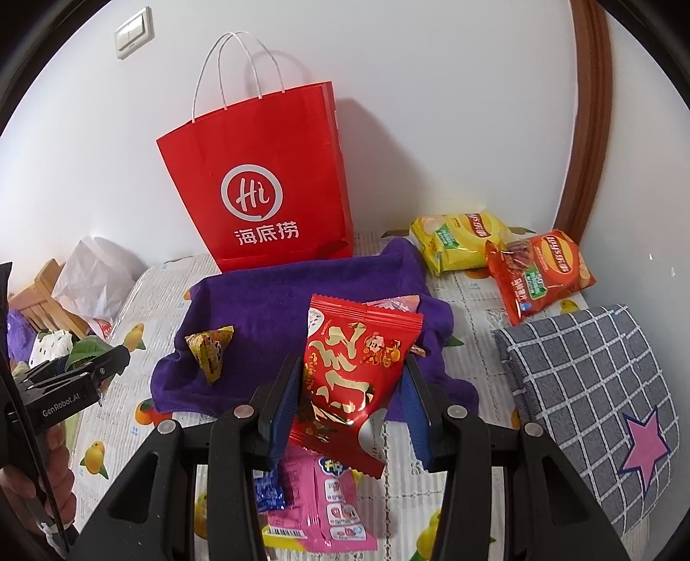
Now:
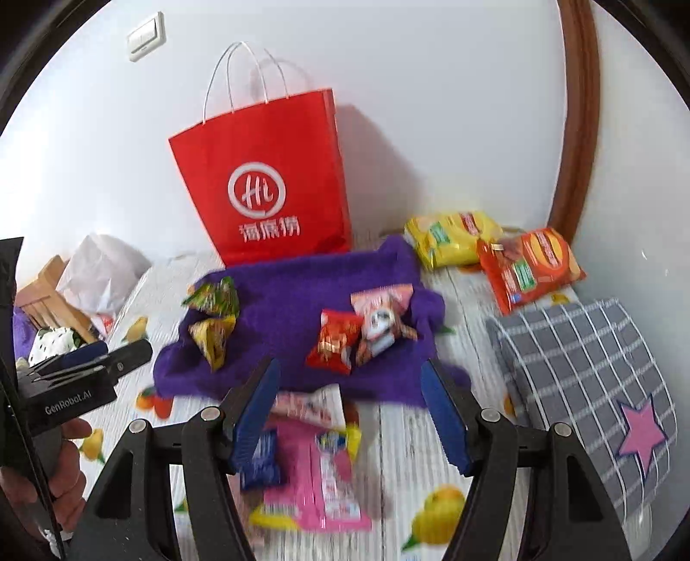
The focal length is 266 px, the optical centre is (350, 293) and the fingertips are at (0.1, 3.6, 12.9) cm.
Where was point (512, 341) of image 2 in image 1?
[521, 353]
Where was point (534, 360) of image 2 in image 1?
[543, 373]
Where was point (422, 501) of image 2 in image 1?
[428, 519]
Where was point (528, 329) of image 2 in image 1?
[537, 340]
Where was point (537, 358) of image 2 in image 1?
[546, 371]
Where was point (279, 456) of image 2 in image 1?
[282, 479]
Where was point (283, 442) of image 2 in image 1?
[287, 465]
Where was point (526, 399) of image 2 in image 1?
[535, 415]
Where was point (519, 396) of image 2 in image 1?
[528, 412]
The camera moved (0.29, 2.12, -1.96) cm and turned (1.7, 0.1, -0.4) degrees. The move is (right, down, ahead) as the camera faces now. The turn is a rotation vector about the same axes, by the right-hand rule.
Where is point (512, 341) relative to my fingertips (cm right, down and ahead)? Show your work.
Match in image 1: (521, 353)
Lens distortion: too large to triangulate
Depth by eye ≈ 25.8 cm
Right of the camera ≈ 18.4 cm
Down from the camera ≈ 5.4 cm
From the fingertips = (right, down, depth) − fingertips = (18.4, 5.4, 25.8) − (0.1, 3.6, 12.9) = (18.3, 1.8, 12.9) cm
Would closing now pinch that exact spot? no
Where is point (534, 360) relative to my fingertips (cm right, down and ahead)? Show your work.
Match in image 1: (543, 373)
Lens distortion: too large to triangulate
Depth by eye ≈ 23.7 cm
Right of the camera ≈ 20.5 cm
Down from the camera ≈ 7.4 cm
From the fingertips = (right, down, depth) − fingertips = (20.5, 7.4, 23.7) − (0.1, 3.6, 12.9) = (20.4, 3.8, 10.8) cm
Would closing now pinch that exact spot? no
